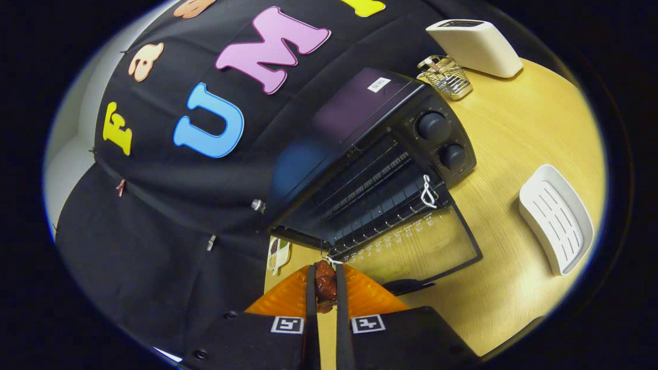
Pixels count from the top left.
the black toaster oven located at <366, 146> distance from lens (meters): 0.20
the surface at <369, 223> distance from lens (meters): 0.33
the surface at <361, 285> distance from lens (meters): 0.10
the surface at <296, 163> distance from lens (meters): 0.30
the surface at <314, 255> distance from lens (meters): 0.45
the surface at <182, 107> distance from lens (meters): 0.55
